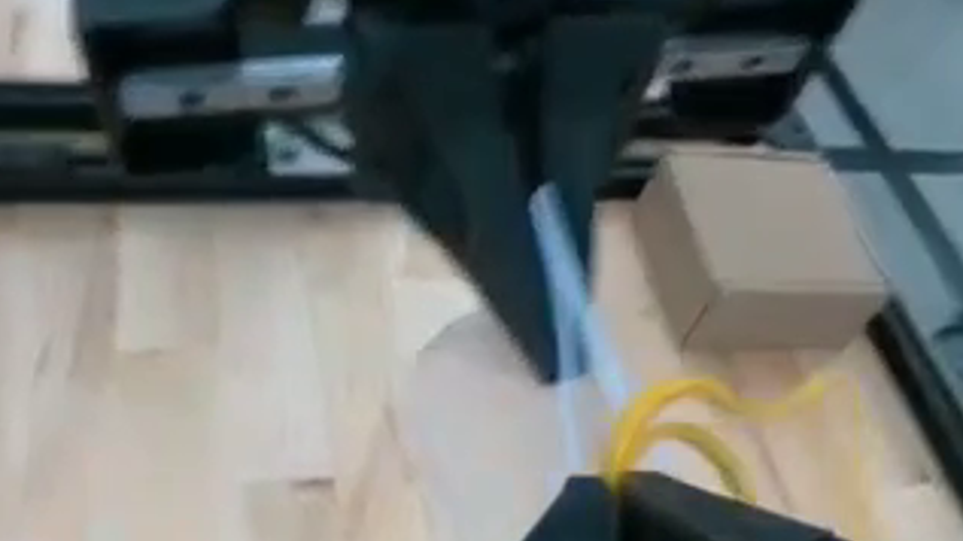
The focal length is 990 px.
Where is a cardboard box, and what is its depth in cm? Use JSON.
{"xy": [757, 247], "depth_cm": 52.2}
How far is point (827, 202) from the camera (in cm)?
55.9
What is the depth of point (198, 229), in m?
0.507
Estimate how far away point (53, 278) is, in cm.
46.8
